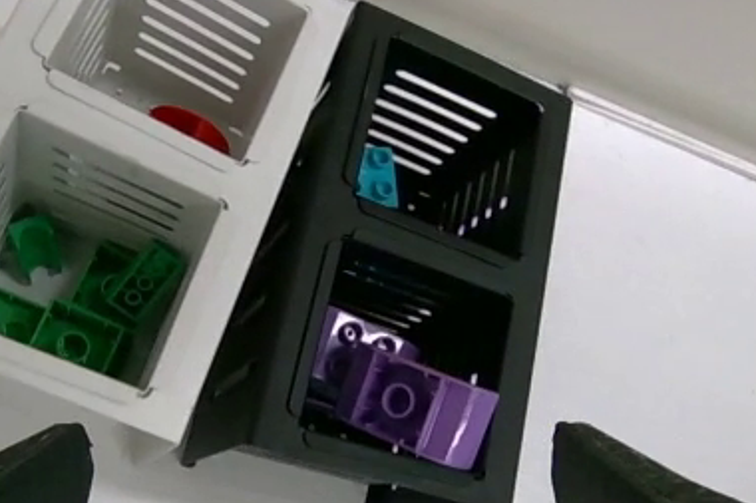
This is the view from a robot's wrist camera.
Q: Scrolling through this picture from its lower end, which of the small green lego at (148, 285) or the purple brick at (394, 398) do you come across first?
A: the purple brick
Q: Sweeping across the picture rightward, which of the small green lego at (148, 285) or the purple brick at (394, 398) gets touched first?
A: the small green lego
Q: If the picture were rotated 90 degrees to the left, would the purple brick at (394, 398) sit above or below the small green lego at (148, 285)?
A: above
